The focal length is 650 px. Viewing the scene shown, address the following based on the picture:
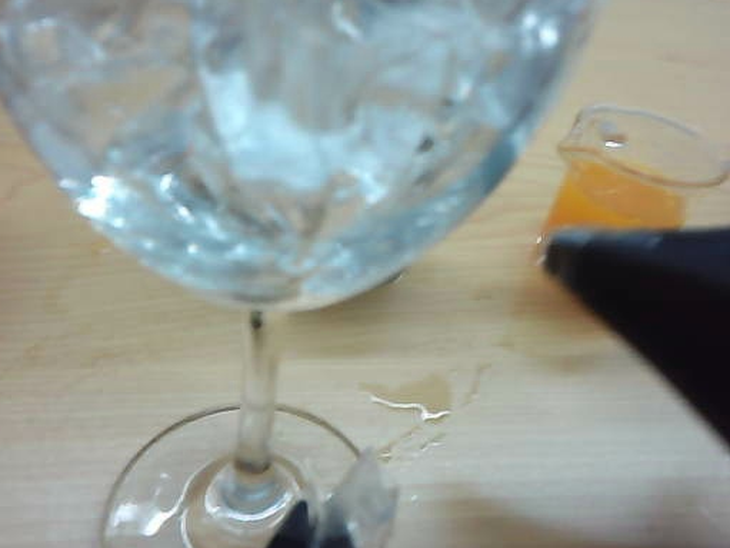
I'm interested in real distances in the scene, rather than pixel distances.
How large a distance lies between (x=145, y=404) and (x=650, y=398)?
0.569 ft

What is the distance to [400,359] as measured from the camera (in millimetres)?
228

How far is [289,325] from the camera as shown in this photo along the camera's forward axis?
0.233 meters

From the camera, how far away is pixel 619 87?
45.0 centimetres

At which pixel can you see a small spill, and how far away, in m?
(416,411), 0.213 m

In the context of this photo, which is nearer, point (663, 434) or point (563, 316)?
point (663, 434)

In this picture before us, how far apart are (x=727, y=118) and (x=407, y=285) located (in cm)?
31.3

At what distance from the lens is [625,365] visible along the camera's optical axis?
0.244 meters

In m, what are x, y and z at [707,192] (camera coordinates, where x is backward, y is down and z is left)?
(-0.357, -0.045, -0.190)

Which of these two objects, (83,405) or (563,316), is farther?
(563,316)

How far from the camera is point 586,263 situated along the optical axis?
0.170 meters

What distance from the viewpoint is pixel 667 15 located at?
1.955ft

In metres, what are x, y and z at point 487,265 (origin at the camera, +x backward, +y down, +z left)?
(-0.277, -0.004, -0.053)

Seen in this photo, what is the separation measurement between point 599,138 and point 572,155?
1.6 centimetres

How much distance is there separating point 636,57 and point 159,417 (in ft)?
1.506

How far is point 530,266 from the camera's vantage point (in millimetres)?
281

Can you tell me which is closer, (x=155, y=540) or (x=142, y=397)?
(x=155, y=540)

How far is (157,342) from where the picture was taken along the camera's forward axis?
21.8 cm
